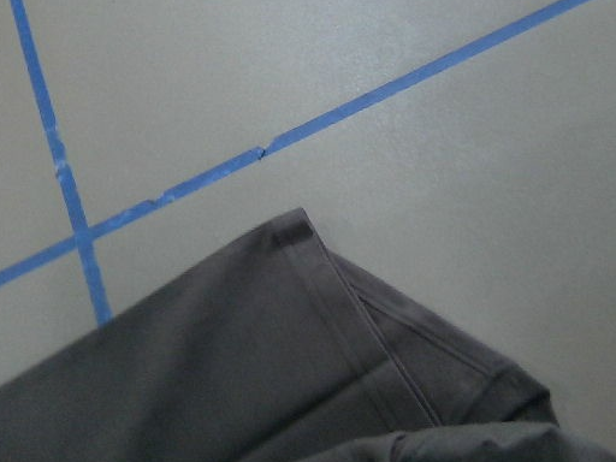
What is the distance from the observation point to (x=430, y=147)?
0.341 meters

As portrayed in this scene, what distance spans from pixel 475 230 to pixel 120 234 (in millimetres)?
219

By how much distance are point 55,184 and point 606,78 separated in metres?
0.365

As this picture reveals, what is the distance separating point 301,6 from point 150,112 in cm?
13.3

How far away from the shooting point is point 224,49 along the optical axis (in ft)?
1.316

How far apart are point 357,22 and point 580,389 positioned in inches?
10.77

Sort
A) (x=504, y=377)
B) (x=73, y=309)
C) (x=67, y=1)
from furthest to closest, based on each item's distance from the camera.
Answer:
(x=67, y=1)
(x=73, y=309)
(x=504, y=377)

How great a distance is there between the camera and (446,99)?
13.82 inches

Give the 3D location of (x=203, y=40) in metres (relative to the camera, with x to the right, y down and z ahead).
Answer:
(-0.076, -0.140, 0.408)

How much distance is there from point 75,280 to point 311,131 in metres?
0.174

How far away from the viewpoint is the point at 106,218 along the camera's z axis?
0.366 metres

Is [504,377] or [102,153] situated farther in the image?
[102,153]

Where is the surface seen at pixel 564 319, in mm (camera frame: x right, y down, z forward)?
(135, 47, 289)

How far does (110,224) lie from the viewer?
1.192 ft

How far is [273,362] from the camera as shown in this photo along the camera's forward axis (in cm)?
31.0

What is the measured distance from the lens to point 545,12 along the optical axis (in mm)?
361

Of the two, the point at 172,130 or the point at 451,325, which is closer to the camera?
the point at 451,325

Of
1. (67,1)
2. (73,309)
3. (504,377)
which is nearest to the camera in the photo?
(504,377)

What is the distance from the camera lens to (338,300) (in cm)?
31.5

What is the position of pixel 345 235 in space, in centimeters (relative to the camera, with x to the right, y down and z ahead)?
(2.3, 0.2, 33.0)

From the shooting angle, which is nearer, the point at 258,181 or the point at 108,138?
the point at 258,181

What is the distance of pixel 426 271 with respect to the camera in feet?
1.023

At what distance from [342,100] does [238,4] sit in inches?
4.85
